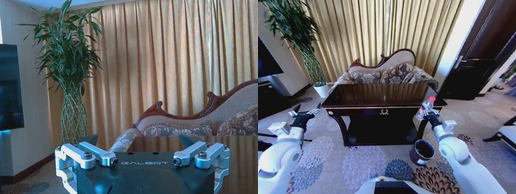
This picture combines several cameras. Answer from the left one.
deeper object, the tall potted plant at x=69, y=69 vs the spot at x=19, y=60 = the spot at x=19, y=60
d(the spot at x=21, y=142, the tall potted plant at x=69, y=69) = 1.22 m
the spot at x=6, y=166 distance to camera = 2.13 m
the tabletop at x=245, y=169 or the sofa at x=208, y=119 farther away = the sofa
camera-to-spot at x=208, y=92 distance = 1.88 m
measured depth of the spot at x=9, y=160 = 2.12 m
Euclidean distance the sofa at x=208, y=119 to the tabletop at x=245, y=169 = 1.46 m
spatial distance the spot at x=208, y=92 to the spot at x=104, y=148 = 1.66 m
